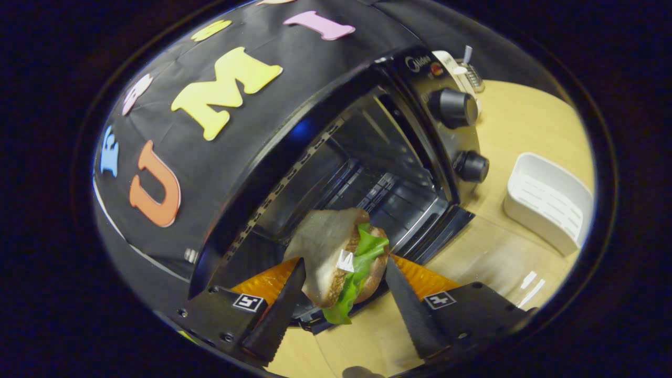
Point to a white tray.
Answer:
(549,202)

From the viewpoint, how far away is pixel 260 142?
0.450 meters

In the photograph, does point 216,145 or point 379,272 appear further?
point 216,145

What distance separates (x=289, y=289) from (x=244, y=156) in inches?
18.71

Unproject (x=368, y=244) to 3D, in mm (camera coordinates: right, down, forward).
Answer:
(24, 44, 119)

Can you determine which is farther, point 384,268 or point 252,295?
point 384,268

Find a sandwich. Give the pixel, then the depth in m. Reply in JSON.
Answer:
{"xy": [341, 262], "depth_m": 0.114}

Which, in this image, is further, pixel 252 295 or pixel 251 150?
pixel 251 150

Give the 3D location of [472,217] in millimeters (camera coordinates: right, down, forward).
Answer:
(156, 32, 145)

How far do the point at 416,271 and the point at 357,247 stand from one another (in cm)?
5.1

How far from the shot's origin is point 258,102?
1.322 feet

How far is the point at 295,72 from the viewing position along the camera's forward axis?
39.9cm

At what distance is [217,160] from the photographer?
0.418 metres

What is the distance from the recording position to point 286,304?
8.6 centimetres

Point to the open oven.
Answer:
[368,173]

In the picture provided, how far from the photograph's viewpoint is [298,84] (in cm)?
41.9

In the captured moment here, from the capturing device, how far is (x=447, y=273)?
13.6 centimetres

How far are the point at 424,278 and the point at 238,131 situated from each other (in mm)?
561

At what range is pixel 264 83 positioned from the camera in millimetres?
386

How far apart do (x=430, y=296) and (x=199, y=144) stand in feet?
2.063

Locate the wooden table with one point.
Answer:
(529, 126)
